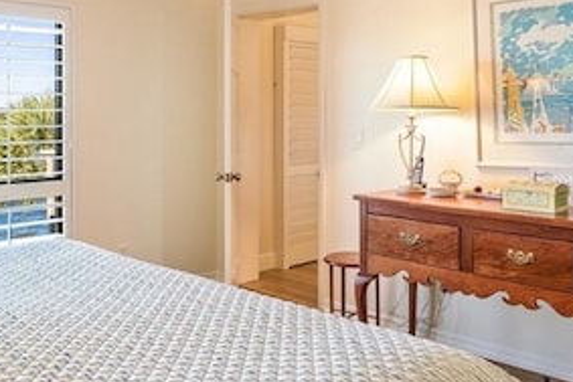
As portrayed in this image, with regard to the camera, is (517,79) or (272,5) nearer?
(517,79)

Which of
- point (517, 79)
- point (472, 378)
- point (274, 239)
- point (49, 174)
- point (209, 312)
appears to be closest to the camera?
point (472, 378)

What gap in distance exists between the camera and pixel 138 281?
1987mm

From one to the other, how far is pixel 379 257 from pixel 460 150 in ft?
2.57

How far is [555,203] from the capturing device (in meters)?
2.86

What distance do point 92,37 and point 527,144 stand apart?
2.68 m

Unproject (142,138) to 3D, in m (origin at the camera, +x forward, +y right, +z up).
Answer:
(4.47, -1.01, 0.37)

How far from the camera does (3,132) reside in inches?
147

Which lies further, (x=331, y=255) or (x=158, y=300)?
(x=331, y=255)

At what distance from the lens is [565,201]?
9.66ft

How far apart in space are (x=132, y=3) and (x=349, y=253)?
220cm

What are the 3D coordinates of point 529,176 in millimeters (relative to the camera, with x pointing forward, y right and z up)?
(3359, 1189, 84)

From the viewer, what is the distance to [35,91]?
151 inches

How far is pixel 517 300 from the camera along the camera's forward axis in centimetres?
290

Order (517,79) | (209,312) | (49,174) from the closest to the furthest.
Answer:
(209,312)
(517,79)
(49,174)

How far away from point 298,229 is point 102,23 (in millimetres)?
2452

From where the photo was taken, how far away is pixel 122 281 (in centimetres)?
199

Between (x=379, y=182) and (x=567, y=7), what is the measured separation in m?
1.40

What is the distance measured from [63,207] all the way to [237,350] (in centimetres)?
290

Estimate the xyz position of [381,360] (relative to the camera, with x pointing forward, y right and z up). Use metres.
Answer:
(1.42, 0.19, -0.35)

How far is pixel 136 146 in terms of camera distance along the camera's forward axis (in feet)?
14.5

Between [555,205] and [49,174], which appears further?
[49,174]

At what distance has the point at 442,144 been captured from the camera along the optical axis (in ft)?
12.1
